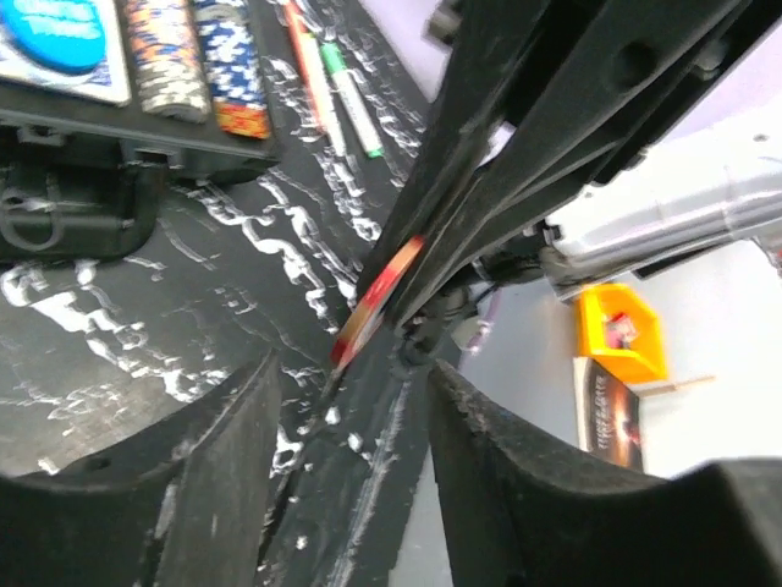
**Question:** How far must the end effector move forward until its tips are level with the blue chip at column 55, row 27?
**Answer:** 0.180 m

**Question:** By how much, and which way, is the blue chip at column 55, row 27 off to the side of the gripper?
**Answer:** 0.144 m to the left

